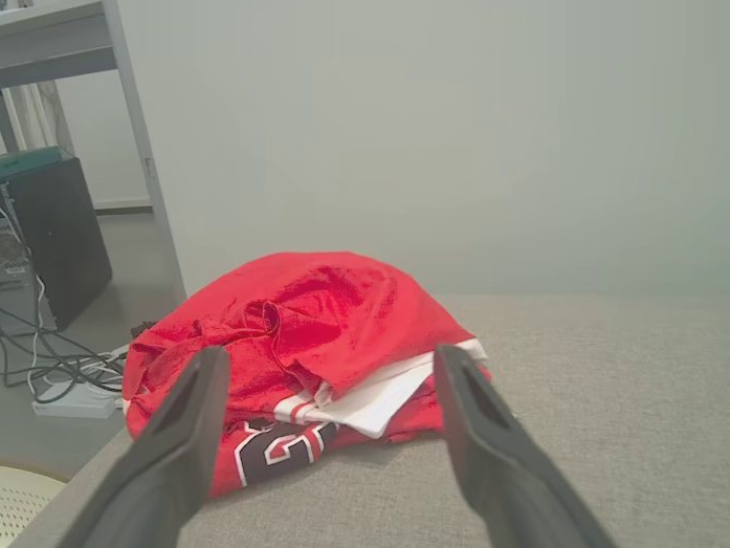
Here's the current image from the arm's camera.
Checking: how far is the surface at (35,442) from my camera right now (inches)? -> 40.1 in.
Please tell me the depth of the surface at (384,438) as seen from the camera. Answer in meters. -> 0.304 m.
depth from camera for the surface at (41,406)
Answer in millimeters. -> 1105 mm.
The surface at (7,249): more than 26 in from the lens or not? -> Yes.
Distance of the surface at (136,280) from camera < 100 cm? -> No.
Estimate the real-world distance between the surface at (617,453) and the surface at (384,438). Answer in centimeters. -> 12.9 cm.
